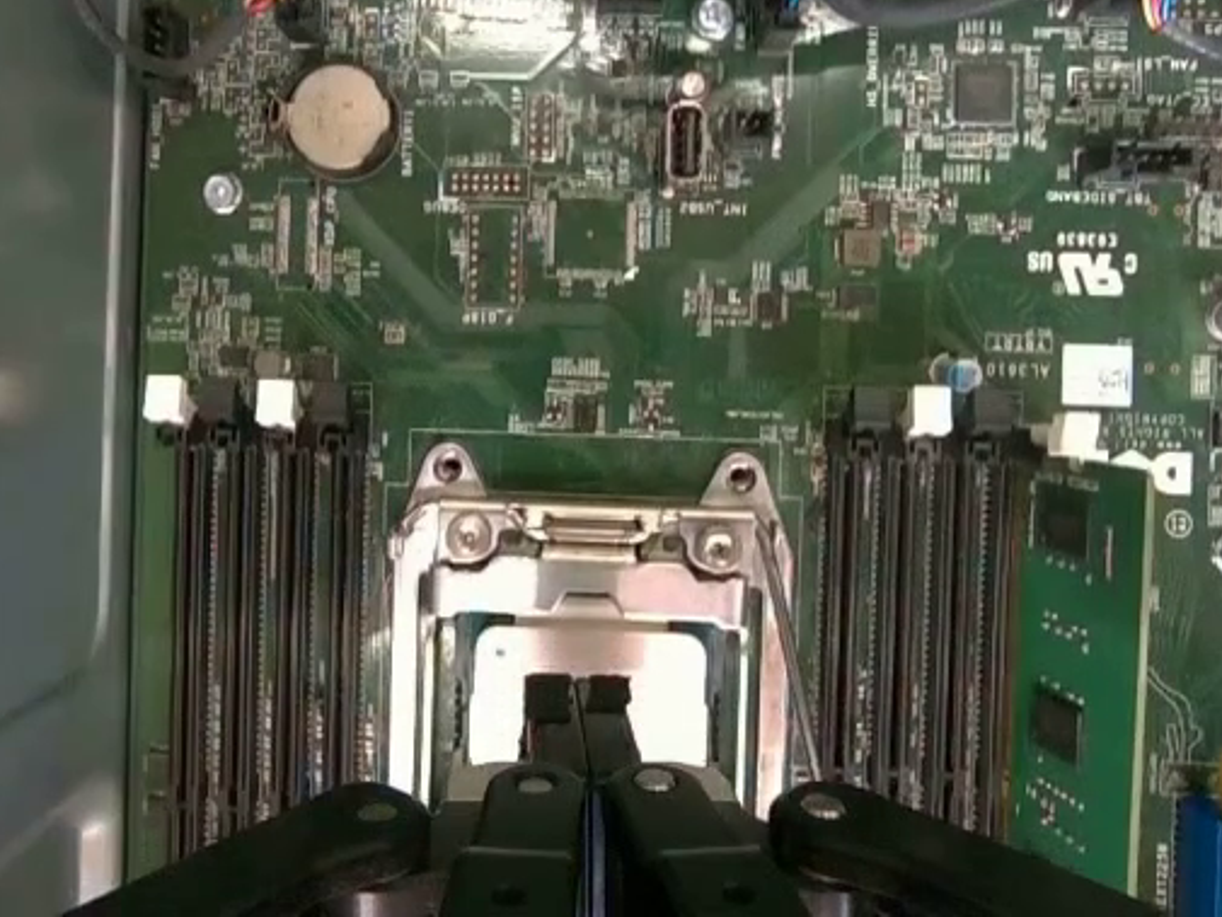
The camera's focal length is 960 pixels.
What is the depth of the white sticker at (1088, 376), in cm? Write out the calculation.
Physical span: about 1.3 cm
Edge pixels: (1061, 376), (1131, 376)
Span in pixels = 1131 - 1061 = 70 px
Depth = focal length * physical span / span in pixels = 960 * 1.3 / 70 = 17.8 cm
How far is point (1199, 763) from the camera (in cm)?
17.8
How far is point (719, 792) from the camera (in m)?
0.115
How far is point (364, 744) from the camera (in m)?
0.185
